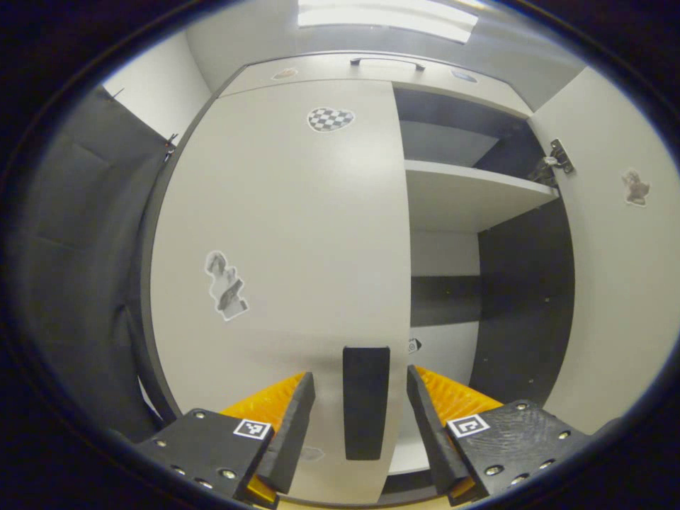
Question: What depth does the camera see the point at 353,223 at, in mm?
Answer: It's about 180 mm away.

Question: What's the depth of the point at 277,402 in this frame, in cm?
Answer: Roughly 9.6 cm from the viewpoint.

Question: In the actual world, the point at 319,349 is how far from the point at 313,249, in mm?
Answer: It comes to 95 mm.

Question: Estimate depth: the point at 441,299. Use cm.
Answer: Roughly 40.3 cm.

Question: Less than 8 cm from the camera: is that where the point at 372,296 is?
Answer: No.

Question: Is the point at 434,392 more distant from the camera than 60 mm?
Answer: Yes.

